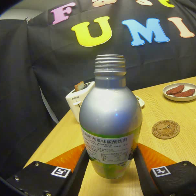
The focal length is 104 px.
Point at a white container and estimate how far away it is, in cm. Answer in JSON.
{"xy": [77, 99], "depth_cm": 42.9}
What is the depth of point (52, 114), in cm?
88.1
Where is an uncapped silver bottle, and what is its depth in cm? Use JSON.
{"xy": [110, 118], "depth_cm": 7.9}
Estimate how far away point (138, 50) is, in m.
0.669
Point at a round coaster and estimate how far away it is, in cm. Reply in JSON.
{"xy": [165, 129], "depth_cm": 28.8}
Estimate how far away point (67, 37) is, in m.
0.627
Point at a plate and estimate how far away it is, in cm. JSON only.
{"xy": [181, 91], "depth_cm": 49.0}
